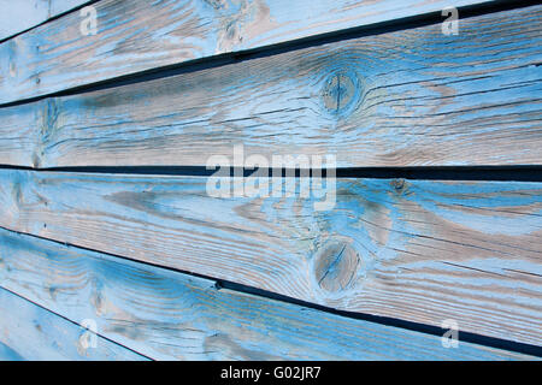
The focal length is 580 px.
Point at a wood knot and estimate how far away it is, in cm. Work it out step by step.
Location: (336, 265)
Edges: (328, 290), (343, 242)
Span in the image = sqrt((343 - 328)^2 + (290 - 242)^2) = 50 px
True span: about 4.0 cm
Depth = focal length * true span / span in the image = 580 * 4.0 / 50 = 46.4 cm
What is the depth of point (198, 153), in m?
0.534
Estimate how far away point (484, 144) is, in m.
0.397
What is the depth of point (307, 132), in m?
0.468
